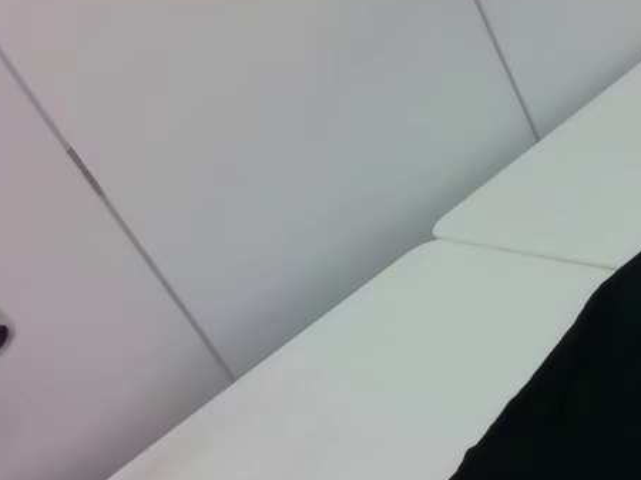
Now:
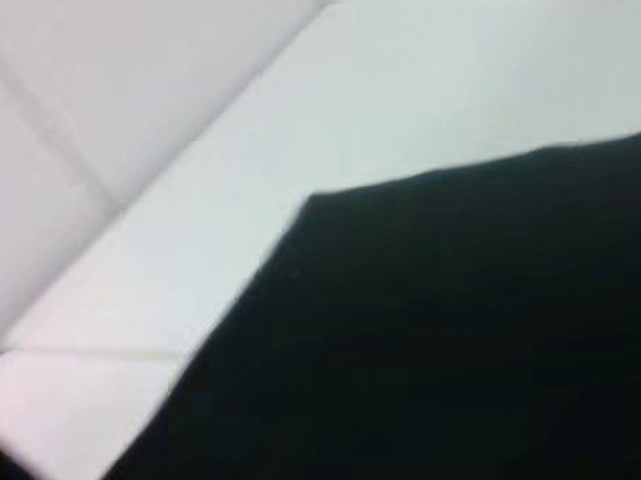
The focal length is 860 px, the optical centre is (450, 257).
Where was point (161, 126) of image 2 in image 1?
[587, 58]
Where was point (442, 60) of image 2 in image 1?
out of view
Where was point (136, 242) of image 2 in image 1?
[552, 164]
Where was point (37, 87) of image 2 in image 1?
[492, 1]
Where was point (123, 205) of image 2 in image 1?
[536, 130]
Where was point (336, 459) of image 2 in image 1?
out of view
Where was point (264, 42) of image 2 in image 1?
out of view
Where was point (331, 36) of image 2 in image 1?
out of view
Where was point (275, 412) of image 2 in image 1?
out of view
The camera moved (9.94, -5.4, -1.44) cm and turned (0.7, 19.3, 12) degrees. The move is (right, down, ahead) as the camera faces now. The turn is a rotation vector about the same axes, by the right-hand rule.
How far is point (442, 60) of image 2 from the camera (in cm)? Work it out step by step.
In image 1: out of view, so can't triangulate
Depth ≈ 81.4 cm
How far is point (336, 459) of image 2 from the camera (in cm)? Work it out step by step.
In image 1: out of view, so can't triangulate
Depth ≈ 45.2 cm
